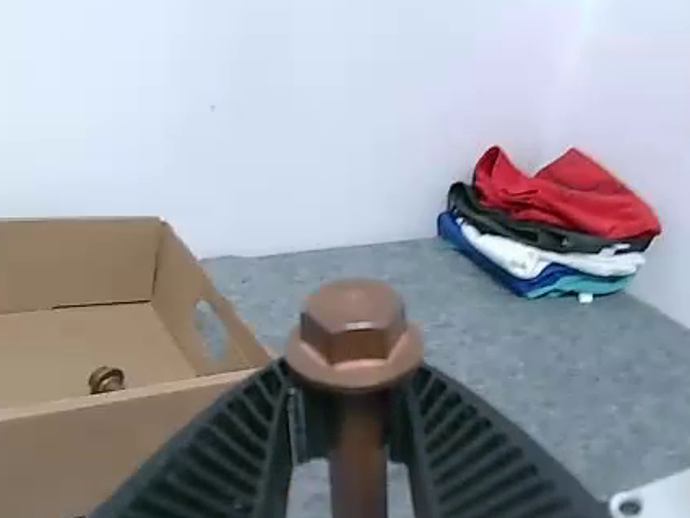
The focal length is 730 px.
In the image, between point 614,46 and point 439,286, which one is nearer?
point 439,286

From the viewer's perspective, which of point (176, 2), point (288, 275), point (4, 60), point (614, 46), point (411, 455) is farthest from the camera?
point (614, 46)

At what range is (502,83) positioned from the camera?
729 mm

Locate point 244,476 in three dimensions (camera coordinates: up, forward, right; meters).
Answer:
(-0.029, 0.100, -0.013)

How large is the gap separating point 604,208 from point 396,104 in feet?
0.77

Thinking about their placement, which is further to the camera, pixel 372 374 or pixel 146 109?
pixel 146 109

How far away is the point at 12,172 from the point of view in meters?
0.50

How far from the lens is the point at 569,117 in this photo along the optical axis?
2.582 feet

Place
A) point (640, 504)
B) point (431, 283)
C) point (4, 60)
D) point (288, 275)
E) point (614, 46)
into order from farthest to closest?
point (614, 46) > point (431, 283) > point (288, 275) > point (4, 60) > point (640, 504)

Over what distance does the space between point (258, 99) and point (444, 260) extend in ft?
0.83

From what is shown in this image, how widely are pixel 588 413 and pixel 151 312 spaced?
1.062 feet

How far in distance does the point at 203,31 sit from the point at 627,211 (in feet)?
1.44

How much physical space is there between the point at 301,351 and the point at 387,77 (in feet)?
1.82

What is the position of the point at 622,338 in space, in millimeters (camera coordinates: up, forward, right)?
(-73, 655, 253)

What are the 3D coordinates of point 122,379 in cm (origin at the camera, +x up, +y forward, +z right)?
(-6.9, 43.6, -12.8)

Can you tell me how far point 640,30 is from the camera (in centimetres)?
70.5

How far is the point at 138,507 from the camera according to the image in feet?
0.30

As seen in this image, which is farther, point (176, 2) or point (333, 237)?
point (333, 237)

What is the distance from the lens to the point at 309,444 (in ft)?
0.40

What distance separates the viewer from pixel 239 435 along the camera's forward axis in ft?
0.36

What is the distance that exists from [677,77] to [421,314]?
344mm

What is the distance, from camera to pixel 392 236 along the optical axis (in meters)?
0.74

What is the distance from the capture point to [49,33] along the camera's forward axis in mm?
476
